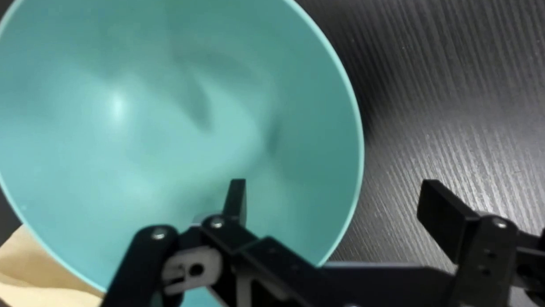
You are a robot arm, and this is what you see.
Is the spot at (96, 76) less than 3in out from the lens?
nope
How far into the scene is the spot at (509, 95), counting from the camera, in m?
0.187m
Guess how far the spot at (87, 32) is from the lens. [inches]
6.0in
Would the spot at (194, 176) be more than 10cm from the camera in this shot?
yep
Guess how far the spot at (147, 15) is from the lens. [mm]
159mm
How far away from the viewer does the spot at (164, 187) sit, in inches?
8.4in
